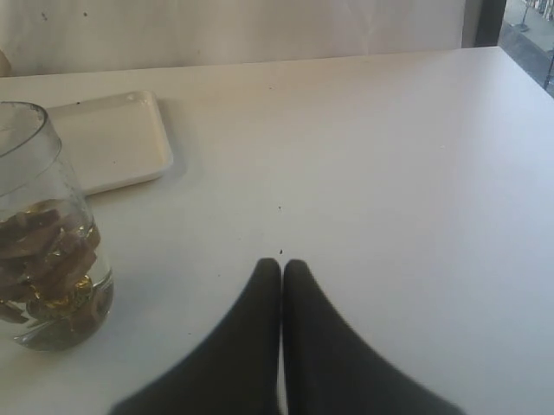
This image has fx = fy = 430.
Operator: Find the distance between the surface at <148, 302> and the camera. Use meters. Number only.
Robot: 0.330
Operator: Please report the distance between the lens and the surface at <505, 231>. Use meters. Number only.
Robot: 0.362
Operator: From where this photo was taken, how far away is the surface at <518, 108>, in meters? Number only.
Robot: 0.530
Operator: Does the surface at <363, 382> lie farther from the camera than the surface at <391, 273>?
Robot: nope
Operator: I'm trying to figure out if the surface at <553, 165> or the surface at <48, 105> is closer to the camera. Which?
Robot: surface at <553, 165>
